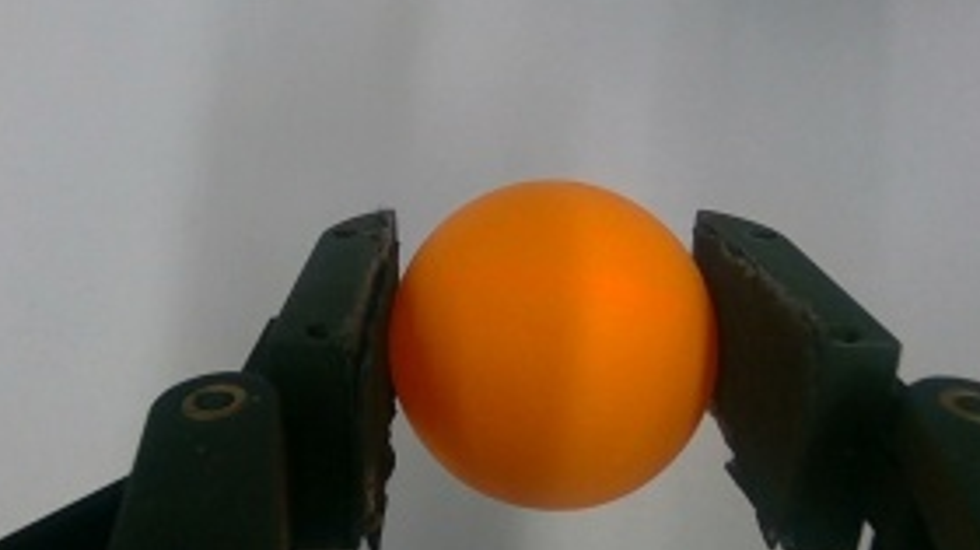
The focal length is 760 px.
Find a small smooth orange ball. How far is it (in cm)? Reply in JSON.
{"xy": [554, 324], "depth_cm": 7.2}
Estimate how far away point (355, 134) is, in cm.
21.9
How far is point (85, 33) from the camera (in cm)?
24.0
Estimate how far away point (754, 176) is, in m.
0.199
